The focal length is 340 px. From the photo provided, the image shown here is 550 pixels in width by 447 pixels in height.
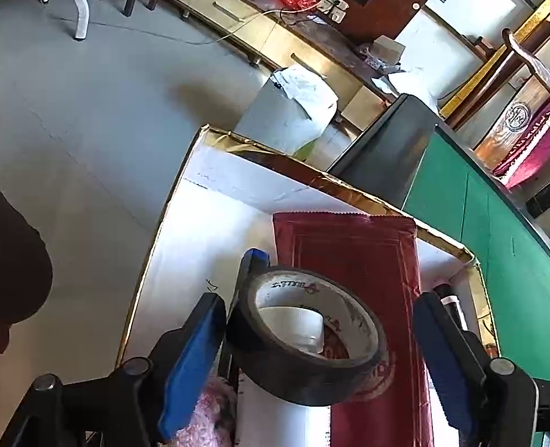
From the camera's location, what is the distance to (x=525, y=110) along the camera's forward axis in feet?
2.59

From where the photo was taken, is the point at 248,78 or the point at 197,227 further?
the point at 248,78

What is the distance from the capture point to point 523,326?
29.1cm

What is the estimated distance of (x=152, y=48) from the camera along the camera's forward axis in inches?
55.60

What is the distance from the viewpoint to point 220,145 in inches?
6.17

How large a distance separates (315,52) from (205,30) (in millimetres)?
680

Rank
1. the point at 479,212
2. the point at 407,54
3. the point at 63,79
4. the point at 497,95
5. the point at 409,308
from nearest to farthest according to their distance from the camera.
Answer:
the point at 409,308, the point at 479,212, the point at 63,79, the point at 497,95, the point at 407,54

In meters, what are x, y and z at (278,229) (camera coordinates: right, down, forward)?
(0.002, 0.003, 0.174)

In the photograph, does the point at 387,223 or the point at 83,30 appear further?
the point at 83,30

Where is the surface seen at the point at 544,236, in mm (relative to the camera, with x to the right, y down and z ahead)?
(481, 27, 469)

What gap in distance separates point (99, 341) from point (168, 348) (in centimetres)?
78.1

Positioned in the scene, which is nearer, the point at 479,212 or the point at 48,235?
the point at 479,212

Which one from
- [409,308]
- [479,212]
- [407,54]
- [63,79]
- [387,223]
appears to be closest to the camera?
[409,308]

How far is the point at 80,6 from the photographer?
3.548 feet

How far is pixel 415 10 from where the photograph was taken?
1503 millimetres

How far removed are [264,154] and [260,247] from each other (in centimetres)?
4.6

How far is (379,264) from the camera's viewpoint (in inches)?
6.19

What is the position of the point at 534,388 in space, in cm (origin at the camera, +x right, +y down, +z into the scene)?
(5.9, 4.0, 5.5)

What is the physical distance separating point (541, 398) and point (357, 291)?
0.322ft

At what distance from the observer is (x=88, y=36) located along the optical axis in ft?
4.14

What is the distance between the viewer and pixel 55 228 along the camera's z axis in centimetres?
80.8

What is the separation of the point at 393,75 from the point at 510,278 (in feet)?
4.94

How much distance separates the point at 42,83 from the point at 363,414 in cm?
145.7
